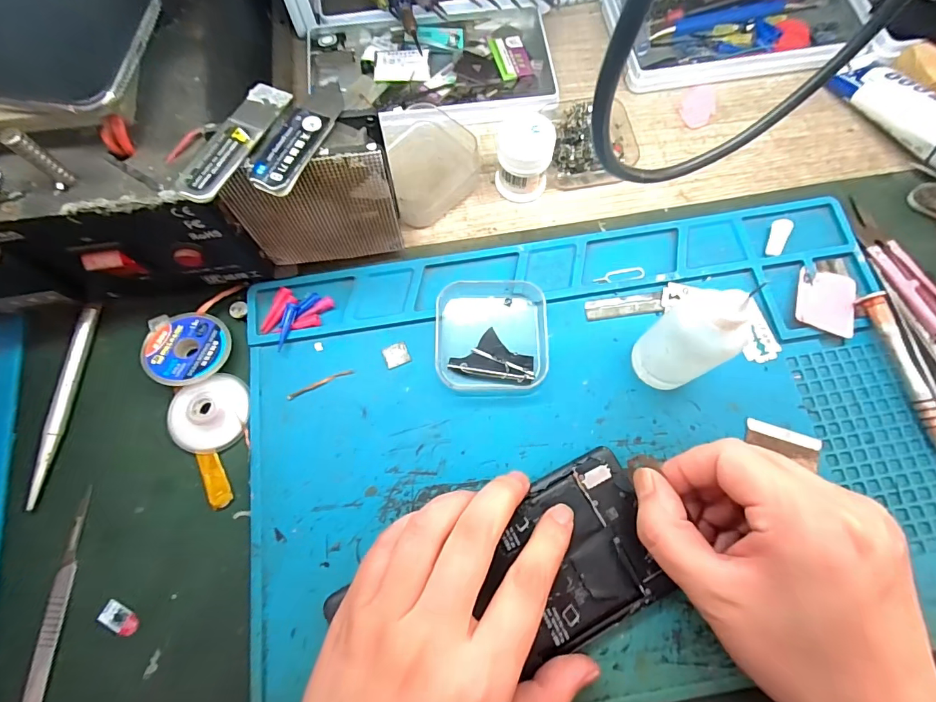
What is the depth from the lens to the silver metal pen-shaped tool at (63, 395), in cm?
24.2
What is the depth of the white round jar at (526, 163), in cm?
27.2
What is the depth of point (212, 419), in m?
0.23
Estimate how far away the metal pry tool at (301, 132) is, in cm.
19.0
